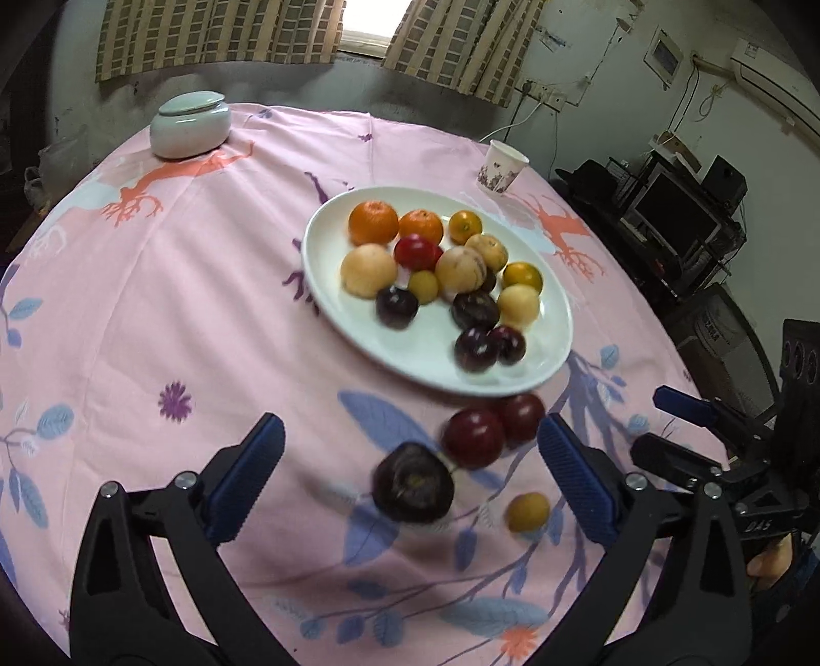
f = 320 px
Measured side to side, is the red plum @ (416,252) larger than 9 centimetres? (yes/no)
No.
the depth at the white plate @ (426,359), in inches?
Roughly 9.0 inches.
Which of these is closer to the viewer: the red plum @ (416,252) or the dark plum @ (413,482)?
The dark plum.
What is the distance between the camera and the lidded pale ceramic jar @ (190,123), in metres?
Roughly 0.292 metres.
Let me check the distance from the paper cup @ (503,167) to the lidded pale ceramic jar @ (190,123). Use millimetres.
Roughly 484 millimetres.
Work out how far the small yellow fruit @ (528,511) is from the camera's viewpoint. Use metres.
Roughly 0.160 metres.
